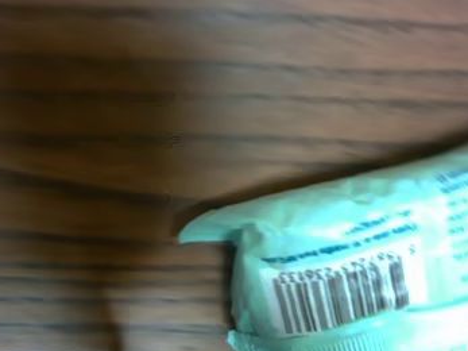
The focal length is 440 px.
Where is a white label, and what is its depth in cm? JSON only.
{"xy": [333, 293], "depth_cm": 10.2}
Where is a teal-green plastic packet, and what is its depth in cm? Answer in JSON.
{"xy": [439, 293], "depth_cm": 10.7}
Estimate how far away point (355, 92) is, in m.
0.091
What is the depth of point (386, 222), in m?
0.099
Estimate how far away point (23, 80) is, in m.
0.079
